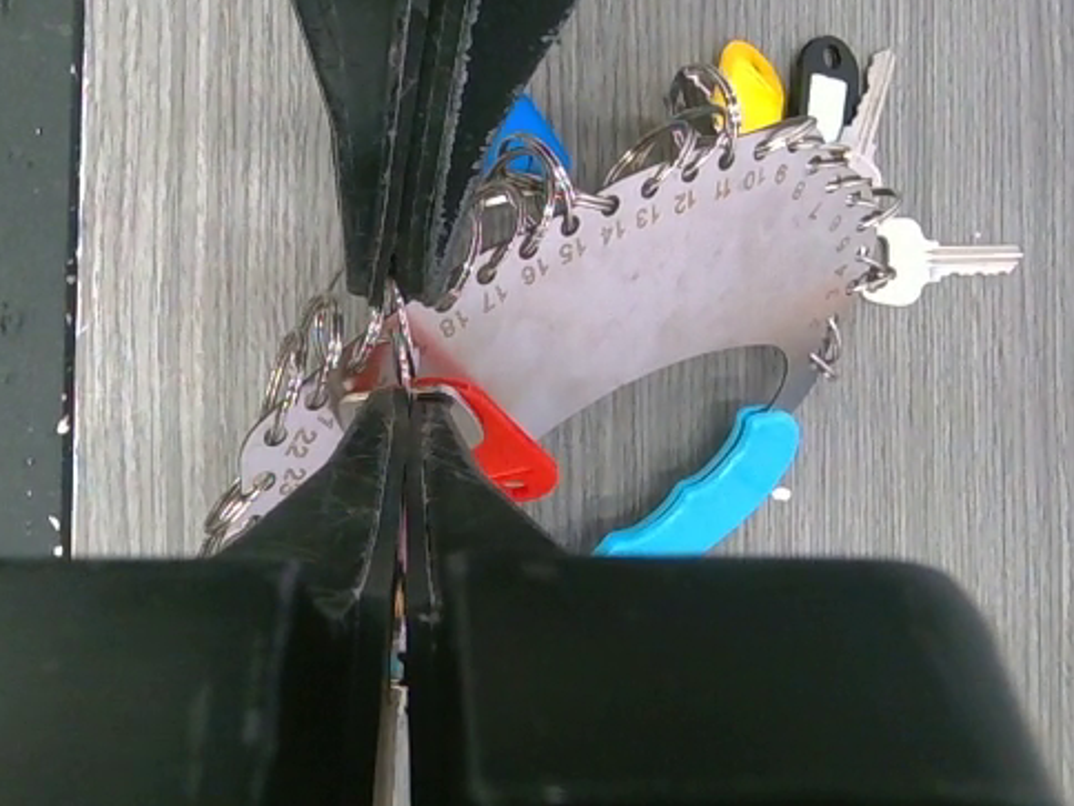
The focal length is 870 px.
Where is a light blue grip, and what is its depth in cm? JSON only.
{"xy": [715, 498], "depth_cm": 22.8}
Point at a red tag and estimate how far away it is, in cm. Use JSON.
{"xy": [509, 454], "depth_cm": 16.4}
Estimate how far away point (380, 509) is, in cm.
9.4
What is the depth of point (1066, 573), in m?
0.254
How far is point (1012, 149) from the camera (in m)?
0.252
